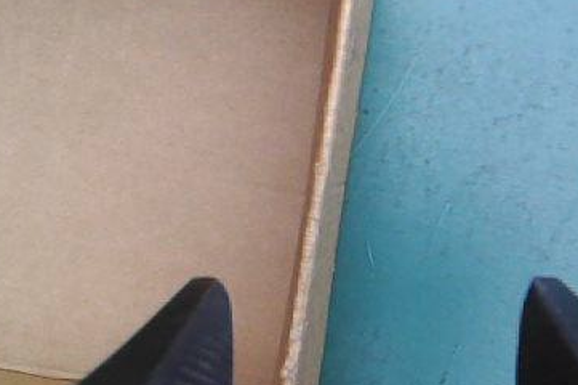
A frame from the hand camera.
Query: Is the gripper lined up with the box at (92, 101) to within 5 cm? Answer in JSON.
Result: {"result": false}
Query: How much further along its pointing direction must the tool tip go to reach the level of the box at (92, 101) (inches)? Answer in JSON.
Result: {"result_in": 7.9}
